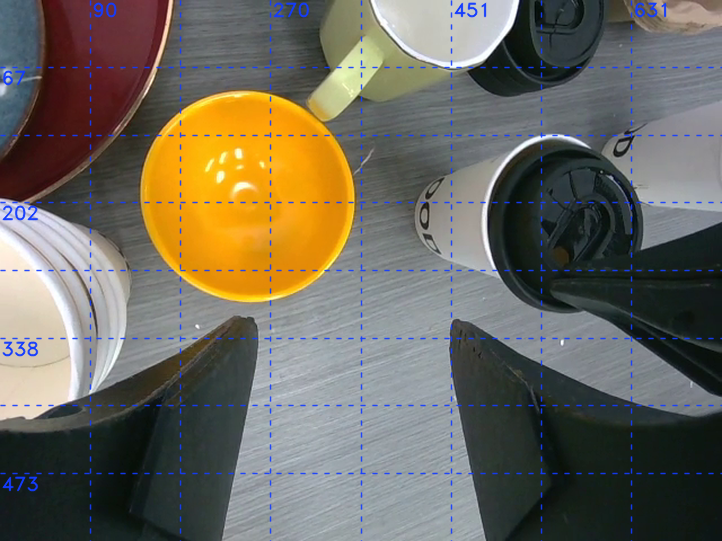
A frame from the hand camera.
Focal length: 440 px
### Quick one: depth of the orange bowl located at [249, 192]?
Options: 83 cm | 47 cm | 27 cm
27 cm

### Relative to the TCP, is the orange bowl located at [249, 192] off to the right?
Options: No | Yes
No

